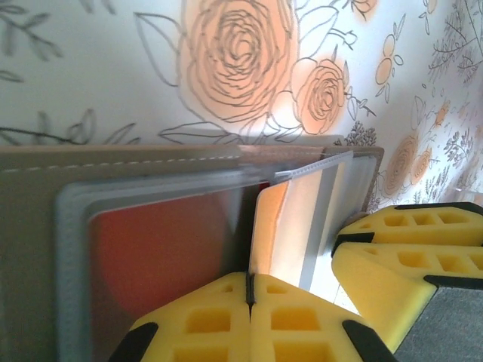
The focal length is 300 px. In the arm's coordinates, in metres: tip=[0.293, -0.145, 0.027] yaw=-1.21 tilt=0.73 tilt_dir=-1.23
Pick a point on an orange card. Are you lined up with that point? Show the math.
Orange card: pixel (272, 227)
Going straight down, the gripper lands at: (229, 271)
Error right in the image ≈ 0.018 m
Error up in the image ≈ 0.011 m
Image right, in the arm's axes = (cos(yaw), sin(yaw)) = (cos(-1.21), sin(-1.21)) = (0.353, -0.936)
Image up, in the arm's axes = (-sin(yaw), cos(yaw)) = (0.936, 0.353)
Move = error right × image right + error up × image up = 0.018 × (0.353, -0.936) + 0.011 × (0.936, 0.353) = (0.017, -0.013) m
New position = tip + move = (0.293, -0.145) + (0.017, -0.013) = (0.310, -0.158) m
Length of the move = √(0.017² + (-0.013)²) = 0.021 m
Lined up (within 0.02 m)? 0.021 ≥ 0.02, so no
